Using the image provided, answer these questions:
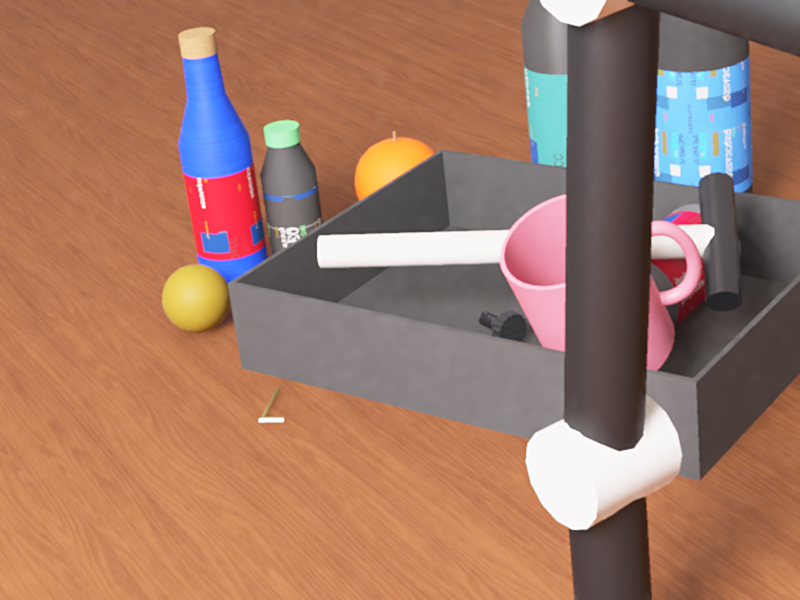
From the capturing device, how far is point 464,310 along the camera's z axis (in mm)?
1441

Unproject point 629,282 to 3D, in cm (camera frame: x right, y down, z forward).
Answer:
(11.1, -0.8, 85.2)

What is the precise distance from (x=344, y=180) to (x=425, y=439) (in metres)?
0.53

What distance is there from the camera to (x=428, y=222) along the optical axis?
1574 millimetres

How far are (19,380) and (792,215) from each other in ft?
2.08

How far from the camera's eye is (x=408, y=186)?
153.9cm

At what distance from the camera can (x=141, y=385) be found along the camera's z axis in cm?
138.9

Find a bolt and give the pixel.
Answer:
[505,325]

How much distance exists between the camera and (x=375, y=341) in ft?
4.26

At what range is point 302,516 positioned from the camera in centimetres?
118.9

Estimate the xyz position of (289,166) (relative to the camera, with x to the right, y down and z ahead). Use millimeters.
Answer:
(-94, -114, 1497)

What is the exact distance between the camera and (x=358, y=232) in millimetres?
1489

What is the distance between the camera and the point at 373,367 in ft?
4.30

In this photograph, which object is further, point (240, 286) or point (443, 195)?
point (443, 195)

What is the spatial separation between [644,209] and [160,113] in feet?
4.04

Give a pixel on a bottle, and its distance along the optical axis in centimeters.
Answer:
[218, 165], 145.8 centimeters

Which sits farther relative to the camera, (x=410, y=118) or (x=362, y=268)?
(x=410, y=118)

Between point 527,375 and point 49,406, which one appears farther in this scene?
point 49,406

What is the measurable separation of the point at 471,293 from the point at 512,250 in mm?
251
